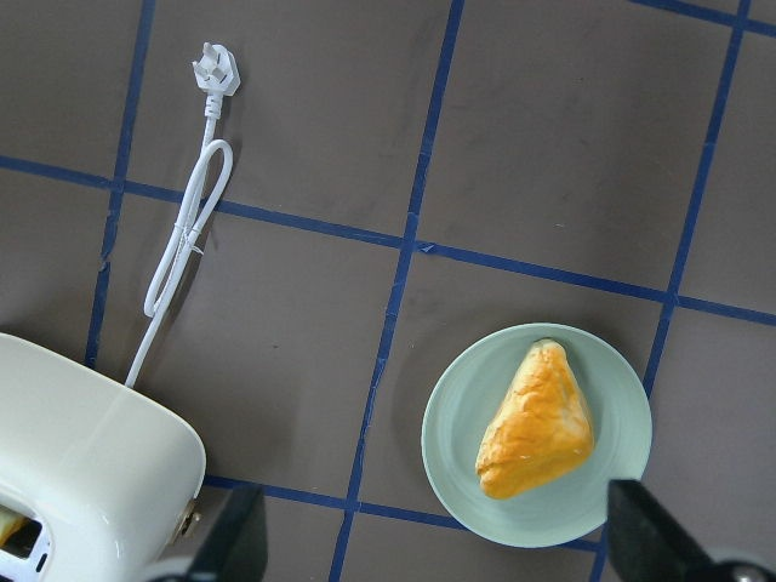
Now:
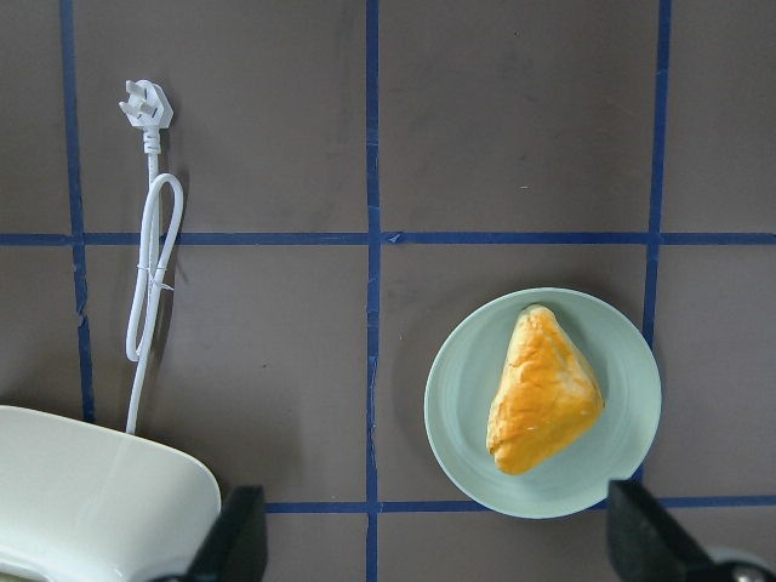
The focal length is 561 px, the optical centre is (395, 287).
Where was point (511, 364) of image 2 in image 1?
[515, 391]
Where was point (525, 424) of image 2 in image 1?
[519, 452]
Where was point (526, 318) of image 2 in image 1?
[539, 350]
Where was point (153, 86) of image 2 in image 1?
[227, 53]
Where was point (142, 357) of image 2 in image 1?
[158, 313]
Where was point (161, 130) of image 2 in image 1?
[225, 97]
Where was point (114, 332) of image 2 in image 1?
[133, 284]
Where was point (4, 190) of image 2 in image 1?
[55, 122]
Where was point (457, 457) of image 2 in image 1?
[444, 472]
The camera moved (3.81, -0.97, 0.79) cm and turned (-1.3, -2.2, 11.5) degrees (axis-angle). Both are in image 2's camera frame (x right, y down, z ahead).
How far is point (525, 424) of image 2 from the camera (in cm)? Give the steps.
In image 1: (519, 452)
Lens distortion: small
Without the rotation = (519, 452) rotated by (1.3, 2.2, -11.5) degrees = (570, 410)
Parallax in x = 570 − 525 = 45 px
Pixels from centre = 570 − 395 = 175 px
Depth = (focal length × move right − pixels from centre × move ahead) / parallax = (561 × 3.81 − 175 × 0.79) / 45 = (2137.41 − 138.25) / 45 = 1999.16 / 45 = 44.4 cm
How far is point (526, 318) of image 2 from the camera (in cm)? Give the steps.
In image 1: (539, 350)
Lens distortion: small
Without the rotation = (539, 350) rotated by (1.3, 2.2, -11.5) degrees = (570, 305)
Parallax in x = 570 − 526 = 44 px
Pixels from centre = 570 − 395 = 175 px
Depth = (focal length × move right − pixels from centre × move ahead) / parallax = (561 × 3.81 − 175 × 0.79) / 44 = (2137.41 − 138.25) / 44 = 1999.16 / 44 = 45.4 cm
